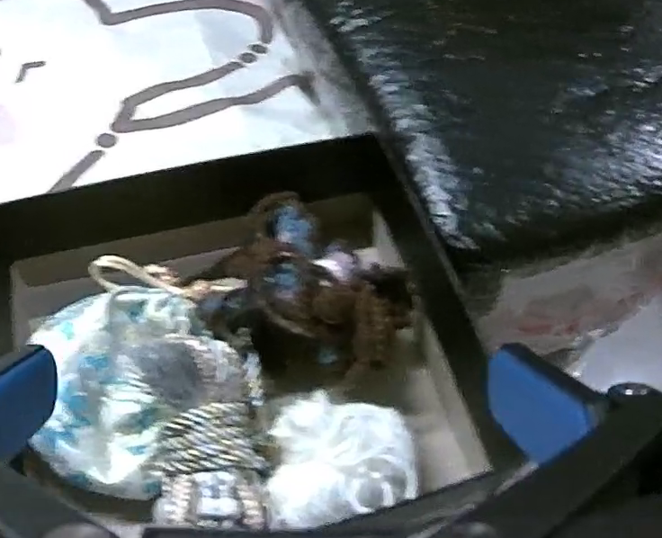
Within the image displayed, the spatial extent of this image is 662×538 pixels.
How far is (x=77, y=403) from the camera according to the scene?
265 millimetres

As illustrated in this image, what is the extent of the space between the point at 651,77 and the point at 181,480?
318mm

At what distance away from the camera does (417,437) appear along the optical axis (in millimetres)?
307

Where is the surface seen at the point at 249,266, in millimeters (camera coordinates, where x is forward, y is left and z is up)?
(281, 34, 1)

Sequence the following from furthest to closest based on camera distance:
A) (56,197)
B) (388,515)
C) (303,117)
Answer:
(303,117) → (56,197) → (388,515)

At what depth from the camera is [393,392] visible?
31.8cm

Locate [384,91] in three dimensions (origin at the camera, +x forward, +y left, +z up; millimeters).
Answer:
(336, -28, 91)

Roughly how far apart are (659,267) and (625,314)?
7.4cm

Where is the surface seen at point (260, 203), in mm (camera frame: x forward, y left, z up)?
(309, 33, 30)

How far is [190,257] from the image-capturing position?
353 millimetres

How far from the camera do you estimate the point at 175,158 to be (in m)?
0.39

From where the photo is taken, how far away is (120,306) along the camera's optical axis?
28.5 cm

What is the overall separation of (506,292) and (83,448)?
8.22 inches

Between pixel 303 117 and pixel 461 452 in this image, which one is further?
pixel 303 117

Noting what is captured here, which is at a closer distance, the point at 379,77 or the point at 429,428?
the point at 429,428

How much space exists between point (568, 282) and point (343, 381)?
5.37 inches

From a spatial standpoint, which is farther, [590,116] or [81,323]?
[590,116]

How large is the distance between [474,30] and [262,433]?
9.45 inches

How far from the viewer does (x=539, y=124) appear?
32.2cm

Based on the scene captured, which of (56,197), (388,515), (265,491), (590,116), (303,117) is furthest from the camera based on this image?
(303,117)

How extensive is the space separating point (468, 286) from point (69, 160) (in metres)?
0.25

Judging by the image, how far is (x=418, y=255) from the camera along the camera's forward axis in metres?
0.31

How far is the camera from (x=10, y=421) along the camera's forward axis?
0.10 meters
